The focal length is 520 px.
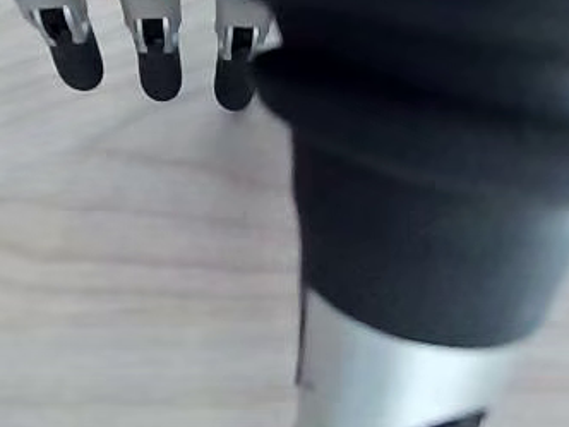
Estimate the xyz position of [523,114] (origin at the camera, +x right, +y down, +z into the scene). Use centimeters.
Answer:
(1.8, -0.8, 4.2)

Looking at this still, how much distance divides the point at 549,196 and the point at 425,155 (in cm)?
1.1

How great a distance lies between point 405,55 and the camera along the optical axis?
42mm

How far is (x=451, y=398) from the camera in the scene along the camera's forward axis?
60 millimetres

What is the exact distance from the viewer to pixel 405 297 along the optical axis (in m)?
0.053

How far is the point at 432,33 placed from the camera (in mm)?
41

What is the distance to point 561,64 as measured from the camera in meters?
0.041

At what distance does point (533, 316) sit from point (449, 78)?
0.104 ft

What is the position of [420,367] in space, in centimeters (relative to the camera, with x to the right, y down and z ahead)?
(1.4, 1.6, 5.7)

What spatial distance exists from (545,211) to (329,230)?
0.063ft

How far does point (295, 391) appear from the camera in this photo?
0.561ft

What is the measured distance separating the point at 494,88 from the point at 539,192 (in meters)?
0.010

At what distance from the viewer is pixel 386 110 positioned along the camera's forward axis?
4.4cm

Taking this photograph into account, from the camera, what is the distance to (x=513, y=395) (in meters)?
0.133

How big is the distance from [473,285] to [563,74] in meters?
0.020

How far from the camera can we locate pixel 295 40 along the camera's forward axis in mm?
49

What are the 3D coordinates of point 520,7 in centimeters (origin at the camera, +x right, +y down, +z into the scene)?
(1.7, -1.5, 3.9)
